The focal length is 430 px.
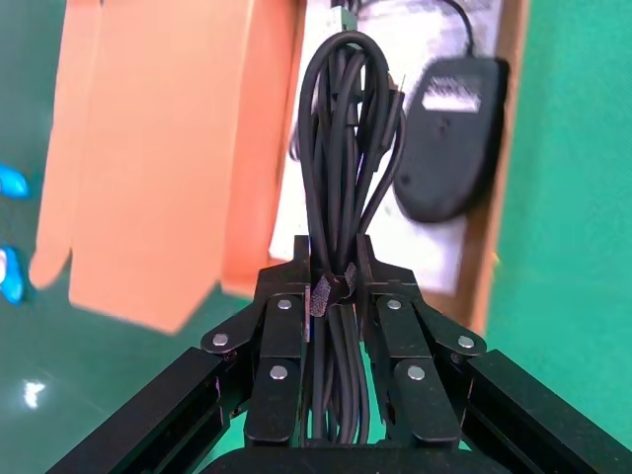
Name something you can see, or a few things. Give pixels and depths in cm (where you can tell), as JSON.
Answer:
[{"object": "mouse", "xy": [446, 138], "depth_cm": 26.9}, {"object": "data cable", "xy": [345, 127]}]

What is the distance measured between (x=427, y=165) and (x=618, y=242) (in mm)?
111

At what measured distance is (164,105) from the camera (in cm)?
33.9

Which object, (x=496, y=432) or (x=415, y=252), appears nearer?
(x=496, y=432)

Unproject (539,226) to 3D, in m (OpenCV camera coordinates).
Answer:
(0.127, -0.006, 0.245)

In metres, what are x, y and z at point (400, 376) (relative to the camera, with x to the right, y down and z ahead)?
(0.018, 0.030, 0.092)

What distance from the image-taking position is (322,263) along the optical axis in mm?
158

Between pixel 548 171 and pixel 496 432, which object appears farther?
pixel 548 171

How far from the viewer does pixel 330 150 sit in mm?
152

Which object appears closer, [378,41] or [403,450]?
[403,450]

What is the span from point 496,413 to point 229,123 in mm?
262

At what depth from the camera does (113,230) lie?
0.365 metres

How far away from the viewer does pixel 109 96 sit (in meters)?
0.375

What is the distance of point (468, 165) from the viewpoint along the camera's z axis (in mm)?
262

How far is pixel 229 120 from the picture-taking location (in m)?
0.305

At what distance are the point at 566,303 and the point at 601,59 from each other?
13.3 centimetres

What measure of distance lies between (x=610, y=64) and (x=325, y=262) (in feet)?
0.650

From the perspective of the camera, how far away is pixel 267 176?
1.061ft
